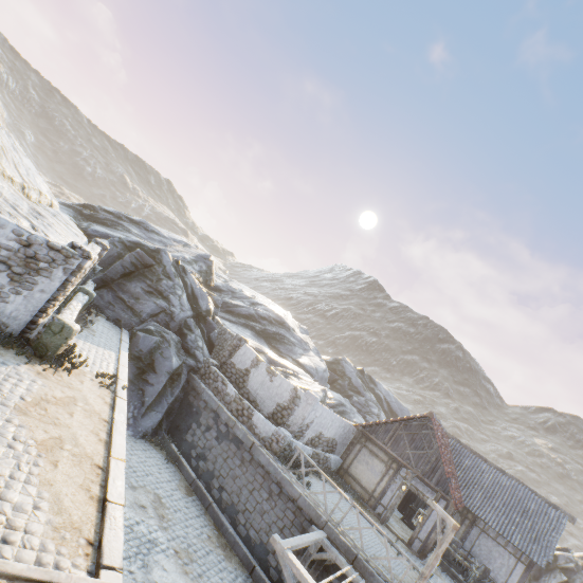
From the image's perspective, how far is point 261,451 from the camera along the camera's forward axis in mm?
14874

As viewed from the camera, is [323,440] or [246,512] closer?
[246,512]

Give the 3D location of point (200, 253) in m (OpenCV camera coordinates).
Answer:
(-7.67, -3.11, 29.35)

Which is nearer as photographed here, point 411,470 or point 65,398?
point 65,398

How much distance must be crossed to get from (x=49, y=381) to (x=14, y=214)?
8.08 meters

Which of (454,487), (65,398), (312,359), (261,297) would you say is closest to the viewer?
(65,398)

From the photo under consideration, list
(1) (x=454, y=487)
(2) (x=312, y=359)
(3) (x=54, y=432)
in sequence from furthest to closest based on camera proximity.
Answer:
(2) (x=312, y=359)
(1) (x=454, y=487)
(3) (x=54, y=432)

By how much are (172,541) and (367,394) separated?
28443 mm

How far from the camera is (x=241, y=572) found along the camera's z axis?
12199 millimetres

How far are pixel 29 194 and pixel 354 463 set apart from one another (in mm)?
22947

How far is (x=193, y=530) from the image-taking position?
12665 mm

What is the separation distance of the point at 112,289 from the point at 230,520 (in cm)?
1339

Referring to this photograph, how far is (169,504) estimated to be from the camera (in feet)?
43.4

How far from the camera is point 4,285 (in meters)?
9.02

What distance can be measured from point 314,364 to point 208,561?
21203 millimetres

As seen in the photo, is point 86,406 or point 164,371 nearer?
point 86,406

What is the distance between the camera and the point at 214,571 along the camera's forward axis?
37.5 feet

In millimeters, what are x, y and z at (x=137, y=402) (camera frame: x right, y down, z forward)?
(-7504, 5497, 16673)

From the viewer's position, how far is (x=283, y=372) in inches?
947

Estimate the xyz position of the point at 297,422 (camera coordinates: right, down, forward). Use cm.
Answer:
(34, 641, 1613)

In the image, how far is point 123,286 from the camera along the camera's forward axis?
19539 mm

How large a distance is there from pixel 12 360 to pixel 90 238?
1482 cm

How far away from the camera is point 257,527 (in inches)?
525
